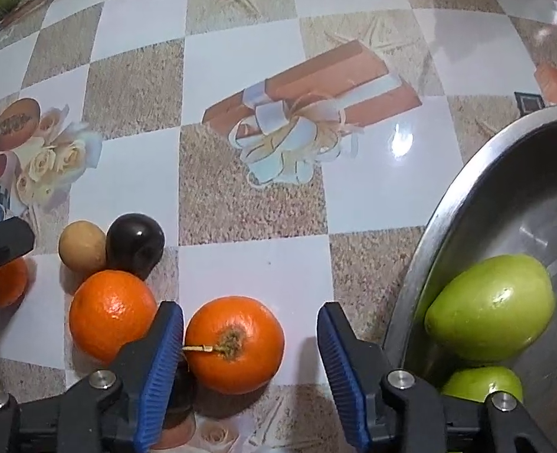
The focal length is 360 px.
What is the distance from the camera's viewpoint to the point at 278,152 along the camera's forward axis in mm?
162

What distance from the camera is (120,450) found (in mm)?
60

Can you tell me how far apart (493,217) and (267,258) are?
0.098 m

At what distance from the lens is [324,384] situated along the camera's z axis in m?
0.137

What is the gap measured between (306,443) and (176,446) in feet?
0.189

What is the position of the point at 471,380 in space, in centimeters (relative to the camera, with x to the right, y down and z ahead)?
(6.9, 5.3, 10.6)

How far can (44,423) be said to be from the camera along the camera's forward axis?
0.060 metres

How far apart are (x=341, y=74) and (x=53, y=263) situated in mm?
179

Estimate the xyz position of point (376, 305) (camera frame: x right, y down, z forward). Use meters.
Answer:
(0.040, 0.032, 0.142)

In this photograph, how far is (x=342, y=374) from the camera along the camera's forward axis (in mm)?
84

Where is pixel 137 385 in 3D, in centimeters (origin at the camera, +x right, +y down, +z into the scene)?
(-3.2, 3.7, 7.4)

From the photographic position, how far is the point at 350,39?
0.171m

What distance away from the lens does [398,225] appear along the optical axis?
14.8 centimetres

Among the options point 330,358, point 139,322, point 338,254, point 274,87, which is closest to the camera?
point 330,358

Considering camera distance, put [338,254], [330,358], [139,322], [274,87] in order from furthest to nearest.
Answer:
[274,87]
[338,254]
[139,322]
[330,358]

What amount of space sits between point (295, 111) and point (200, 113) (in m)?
0.048

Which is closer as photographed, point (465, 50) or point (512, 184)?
point (512, 184)

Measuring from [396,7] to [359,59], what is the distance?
4.8cm

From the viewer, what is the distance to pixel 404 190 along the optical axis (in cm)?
15.1

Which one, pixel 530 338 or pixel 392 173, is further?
pixel 392 173

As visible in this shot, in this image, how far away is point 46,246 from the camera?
16.9 centimetres

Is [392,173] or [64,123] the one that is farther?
[64,123]

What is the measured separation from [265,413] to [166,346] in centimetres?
6.6
